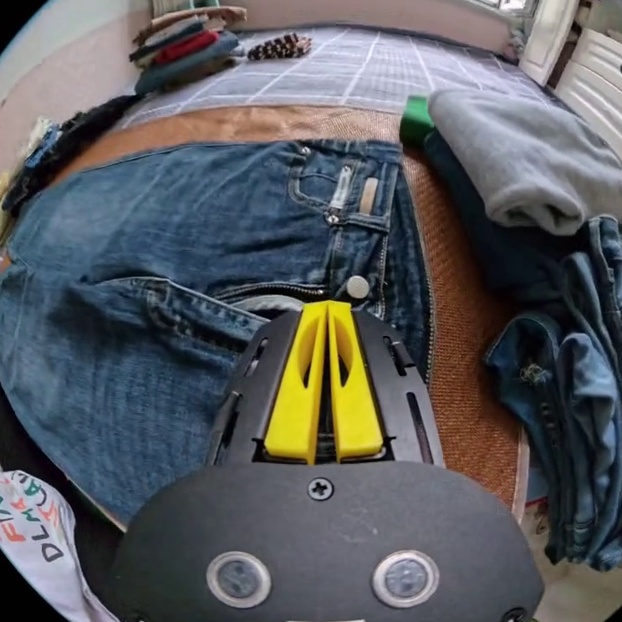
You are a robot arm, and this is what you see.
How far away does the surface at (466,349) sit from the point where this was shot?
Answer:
27.1 centimetres.
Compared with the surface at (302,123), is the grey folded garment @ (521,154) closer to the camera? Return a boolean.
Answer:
True
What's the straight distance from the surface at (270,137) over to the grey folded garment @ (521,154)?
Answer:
51.8 centimetres.
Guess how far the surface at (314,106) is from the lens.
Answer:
53.9 centimetres.
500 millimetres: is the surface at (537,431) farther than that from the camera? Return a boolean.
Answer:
False
